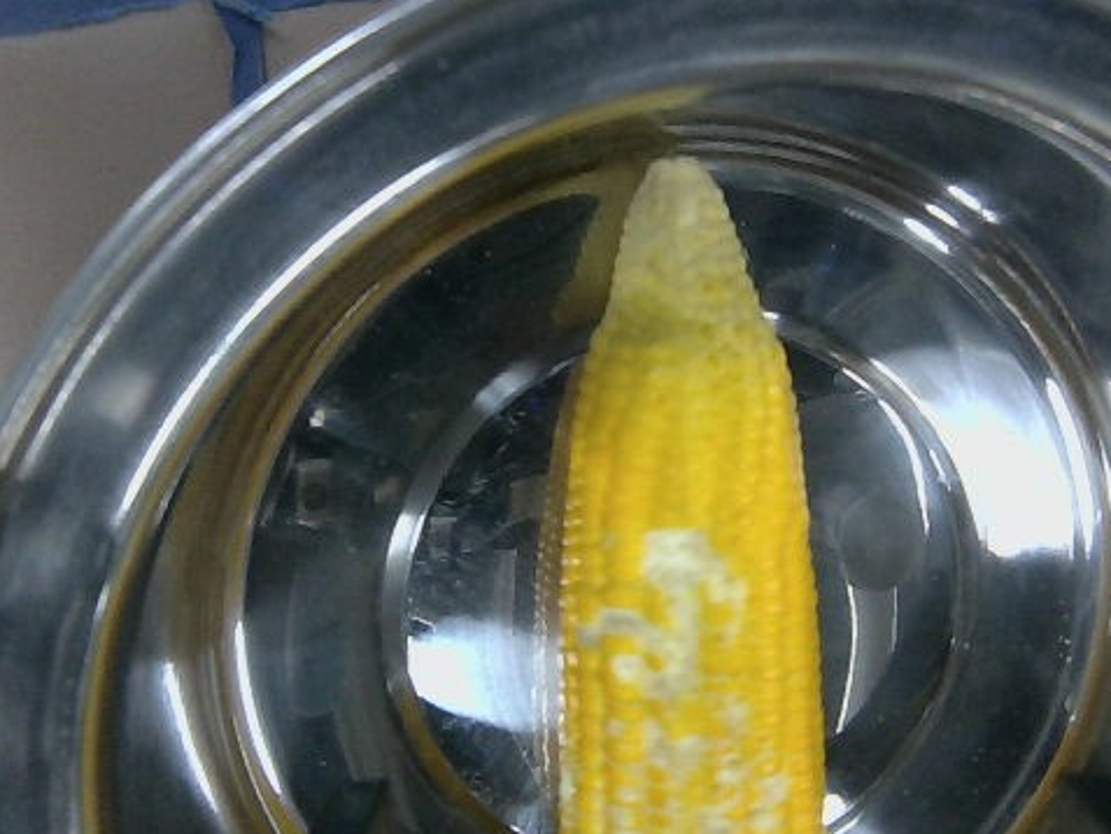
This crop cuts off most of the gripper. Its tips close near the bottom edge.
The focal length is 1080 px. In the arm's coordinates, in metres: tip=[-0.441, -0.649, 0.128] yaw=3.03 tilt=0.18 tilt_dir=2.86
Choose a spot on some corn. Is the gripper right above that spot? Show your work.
Corn: at (695, 772)
Where the gripper would land: (677, 734)
Offset right in the picture ≈ 0.004 m
Offset up in the picture ≈ -0.008 m
Picture right, in the arm's axes = (cos(yaw), sin(yaw)) = (cos(3.03), sin(3.03)) = (-0.994, 0.111)
Picture up, in the arm's axes = (-sin(yaw), cos(yaw)) = (-0.111, -0.994)
Move = offset right × picture right + offset up × picture up = 0.004 × (-0.994, 0.111) + (-0.008) × (-0.111, -0.994) = (-0.003, 0.008) m
New position = tip + move = (-0.441, -0.649) + (-0.003, 0.008) = (-0.444, -0.641) m
Length of the move = √((-0.003)² + 0.008²) = 0.009 m
Lined up (within 0.02 m)? 0.009 < 0.02, so yes
